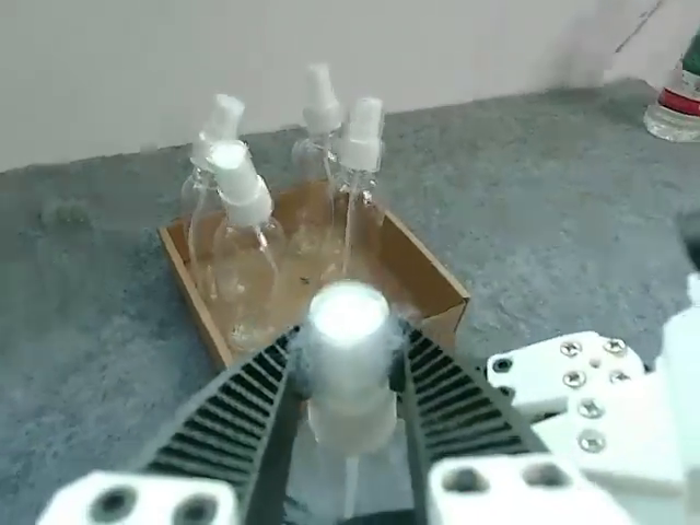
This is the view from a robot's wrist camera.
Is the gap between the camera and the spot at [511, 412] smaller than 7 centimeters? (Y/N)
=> N.
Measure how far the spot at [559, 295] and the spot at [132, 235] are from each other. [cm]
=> 30.6 centimeters.
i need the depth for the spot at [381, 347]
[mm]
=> 112 millimeters.
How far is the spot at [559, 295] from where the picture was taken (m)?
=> 0.347 meters.
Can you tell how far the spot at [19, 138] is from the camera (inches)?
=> 16.3 inches.
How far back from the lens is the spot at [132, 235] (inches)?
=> 14.1 inches.
